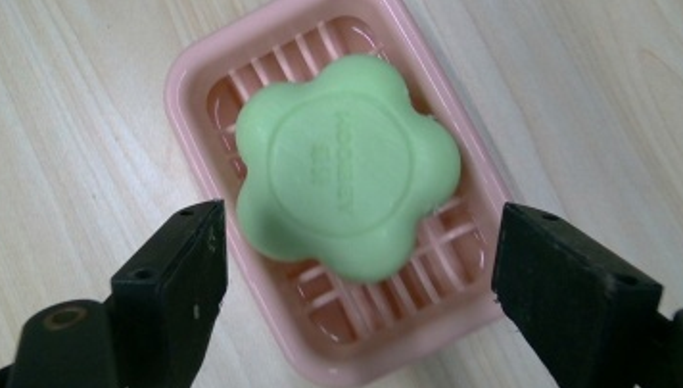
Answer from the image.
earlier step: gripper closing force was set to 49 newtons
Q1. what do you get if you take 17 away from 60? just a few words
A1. it's 43

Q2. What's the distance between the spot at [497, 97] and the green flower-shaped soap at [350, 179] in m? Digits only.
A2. 0.084

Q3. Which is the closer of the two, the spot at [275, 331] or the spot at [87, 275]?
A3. spot at [275, 331]

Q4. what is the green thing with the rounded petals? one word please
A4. soap

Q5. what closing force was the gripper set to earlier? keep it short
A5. 49 newtons

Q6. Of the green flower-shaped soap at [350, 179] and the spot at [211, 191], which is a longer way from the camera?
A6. spot at [211, 191]

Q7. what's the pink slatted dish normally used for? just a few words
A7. holding and draining soap

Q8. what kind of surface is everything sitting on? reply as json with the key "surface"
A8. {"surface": "light wood-grain tabletop"}

